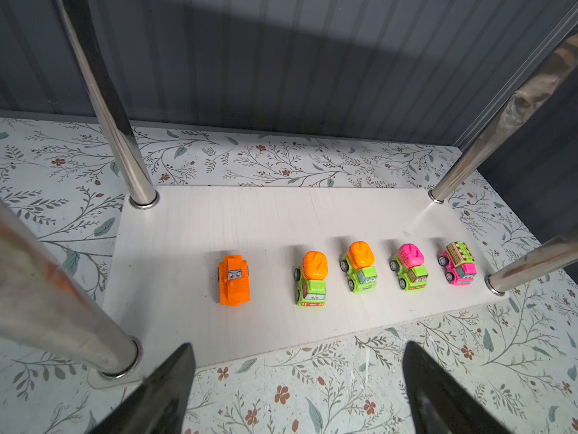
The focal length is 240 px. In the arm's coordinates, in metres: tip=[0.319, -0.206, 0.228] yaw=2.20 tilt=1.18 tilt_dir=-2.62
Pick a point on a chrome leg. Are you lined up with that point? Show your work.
Chrome leg: at (17, 297)
Spot straight below the gripper: (246, 409)
Gap right in the picture: about -0.105 m
Gap up in the picture: about 0.016 m
Picture right, in the arm's axes = (cos(yaw), sin(yaw)) = (cos(2.20), sin(2.20)) = (-0.589, 0.808)
Picture up, in the arm's axes = (-sin(yaw), cos(yaw)) = (-0.808, -0.589)
Move = gap right * picture right + gap up * picture up = -0.105 * (-0.589, 0.808) + 0.016 * (-0.808, -0.589) = (0.049, -0.094) m
Target = tip + move = (0.319, -0.206) + (0.049, -0.094) = (0.368, -0.300) m
Distance to move = sqrt(0.049^2 + (-0.094)^2) = 0.106 m
Lined up (within 0.02 m)? 0.106 >= 0.02, so no
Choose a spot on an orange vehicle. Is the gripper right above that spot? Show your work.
Orange vehicle: at (234, 273)
Spot straight below the gripper: (246, 409)
Gap right in the picture: about -0.032 m
Gap up in the picture: about 0.091 m
Picture right, in the arm's axes = (cos(yaw), sin(yaw)) = (cos(2.20), sin(2.20)) = (-0.589, 0.808)
Picture up, in the arm's axes = (-sin(yaw), cos(yaw)) = (-0.808, -0.589)
Move = gap right * picture right + gap up * picture up = -0.032 * (-0.589, 0.808) + 0.091 * (-0.808, -0.589) = (-0.055, -0.079) m
Target = tip + move = (0.319, -0.206) + (-0.055, -0.079) = (0.264, -0.285) m
Distance to move = sqrt((-0.055)^2 + (-0.079)^2) = 0.096 m
Lined up (within 0.02 m)? 0.096 >= 0.02, so no
